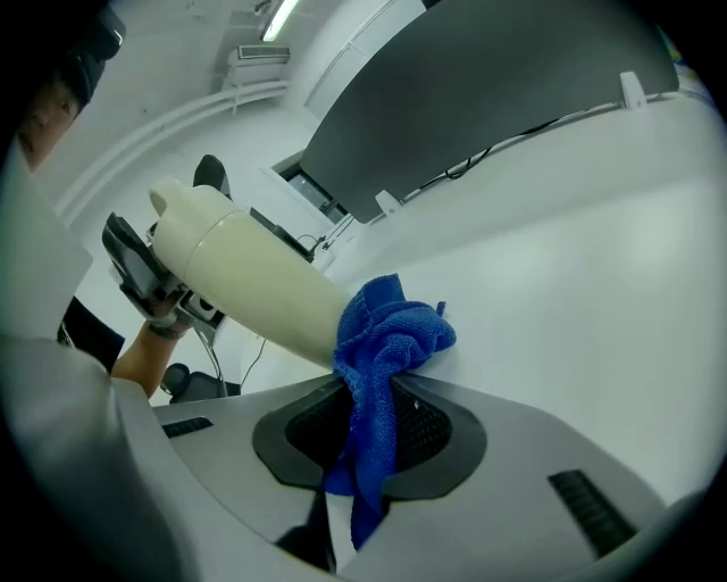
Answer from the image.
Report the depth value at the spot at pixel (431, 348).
10.1 centimetres

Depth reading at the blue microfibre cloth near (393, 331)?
9.9 centimetres

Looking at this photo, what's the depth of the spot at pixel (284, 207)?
166.0 centimetres

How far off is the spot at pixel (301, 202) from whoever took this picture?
178.9 centimetres

